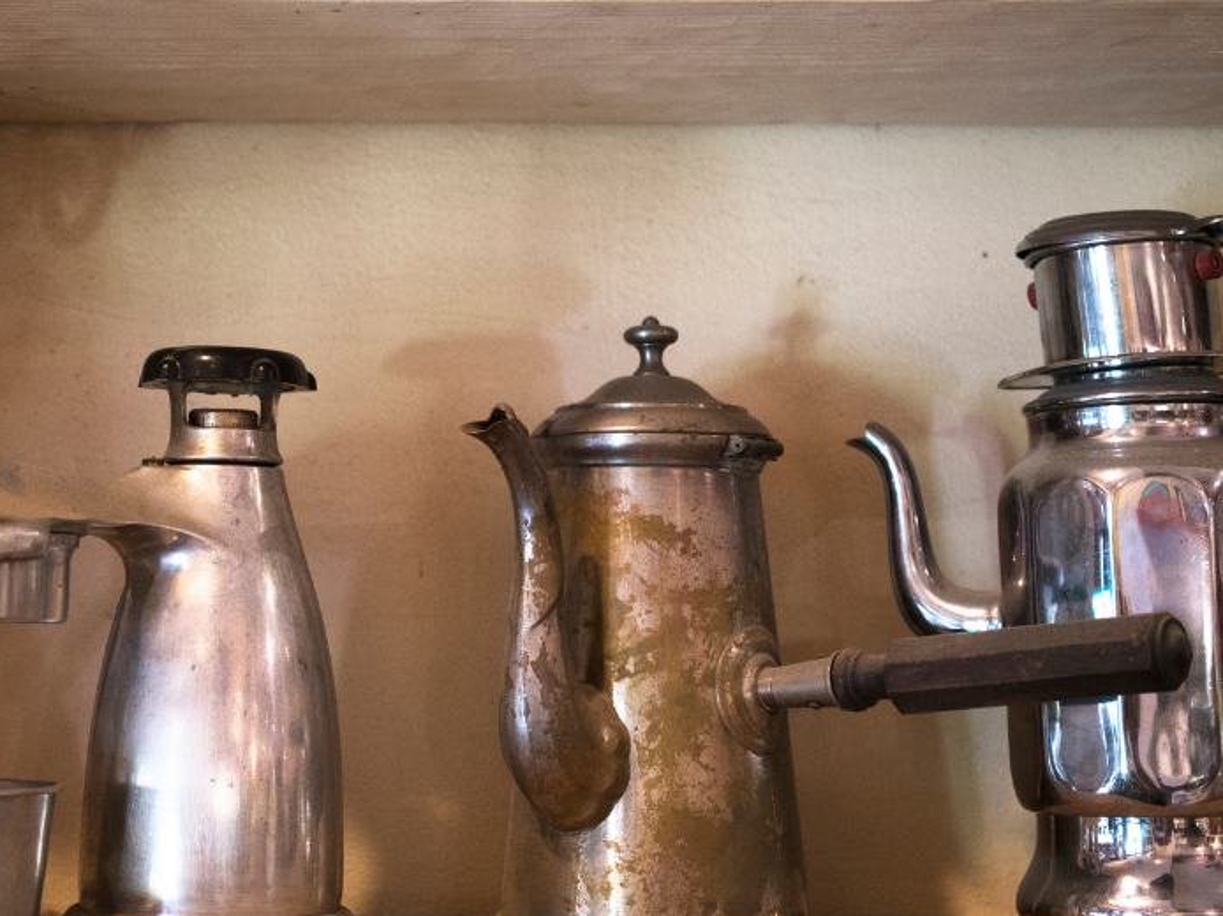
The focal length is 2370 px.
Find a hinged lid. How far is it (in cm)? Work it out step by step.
Position in the image: (656, 420)
Edge pixels: (550, 414), (781, 444)
Span in pixels = sqrt((781 - 550)^2 + (444 - 414)^2) = 233 px
Physical span ≈ 8.6 cm
Depth = focal length * physical span / span in pixels = 2370 * 8.6 / 233 = 87.5 cm
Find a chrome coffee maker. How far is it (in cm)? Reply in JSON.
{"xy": [1181, 554], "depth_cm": 83.0}
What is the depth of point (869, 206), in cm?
101.7
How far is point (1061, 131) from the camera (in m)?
1.019
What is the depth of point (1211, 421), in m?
0.859
